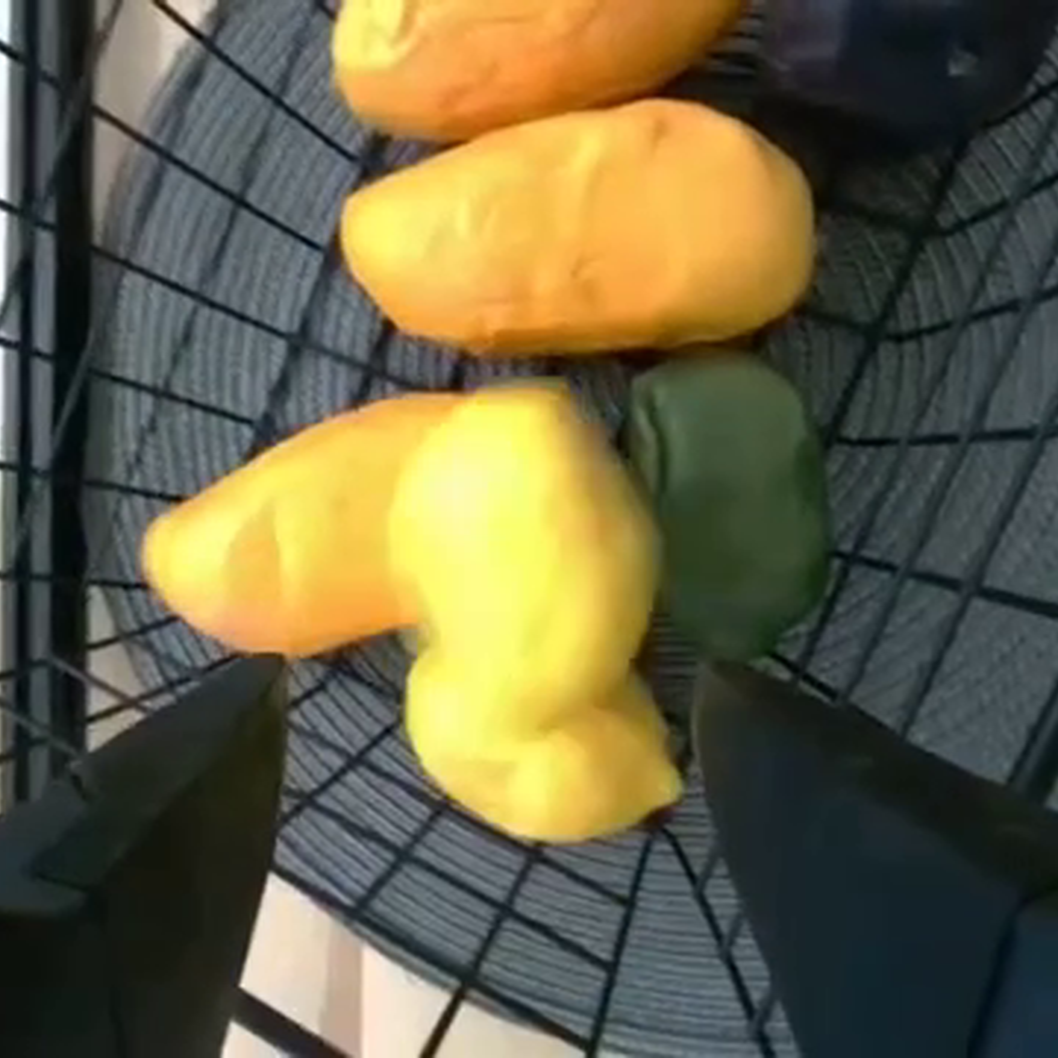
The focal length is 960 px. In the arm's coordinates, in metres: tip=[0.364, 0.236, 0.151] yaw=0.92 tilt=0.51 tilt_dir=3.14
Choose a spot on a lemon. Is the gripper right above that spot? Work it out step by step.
Lemon: at (524, 601)
Spot straight below the gripper: (609, 655)
Offset right in the picture ~ -0.016 m
Offset up in the picture ~ 0.011 m
Picture right, in the arm's axes = (cos(yaw), sin(yaw)) = (cos(0.92), sin(0.92)) = (0.606, 0.796)
Picture up, in the arm's axes = (-sin(yaw), cos(yaw)) = (-0.796, 0.606)
Move = offset right * picture right + offset up * picture up = -0.016 * (0.606, 0.796) + 0.011 * (-0.796, 0.606) = (-0.018, -0.006) m
Goal = tip + move = (0.364, 0.236) + (-0.018, -0.006) = (0.346, 0.230) m
Distance to move = sqrt((-0.018)**2 + (-0.006)**2) = 0.019 m
Lined up (within 0.02 m)? 0.019 < 0.02, so yes
